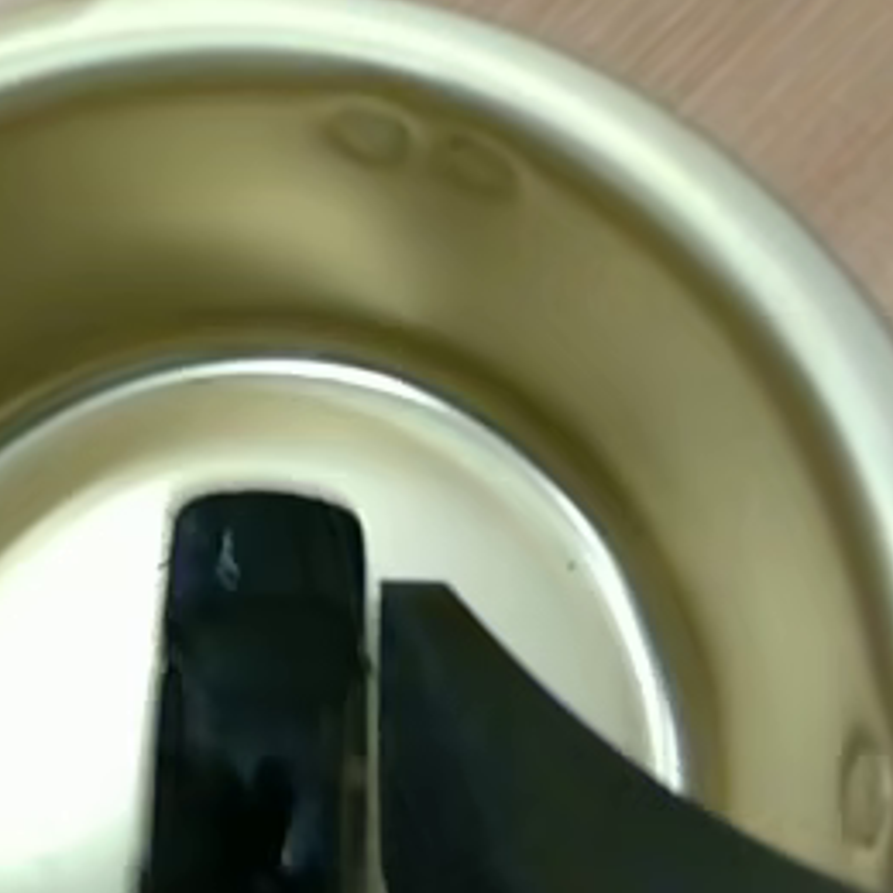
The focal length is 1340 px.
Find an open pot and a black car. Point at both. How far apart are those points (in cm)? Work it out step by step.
Open pot: pixel (705, 328), depth: about 13.4 cm
Black car: pixel (259, 777), depth: about 11.1 cm
Offset across the image: about 5.7 cm
Depth offset = 13.4 - 11.1 = 2.3 cm
Distance = sqrt(offset across the image^2 + depth offset^2) = sqrt(5.7^2 + 2.3^2) = 6.1 cm
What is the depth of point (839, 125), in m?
0.228
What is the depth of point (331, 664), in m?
0.115
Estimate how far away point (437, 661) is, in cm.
9.5
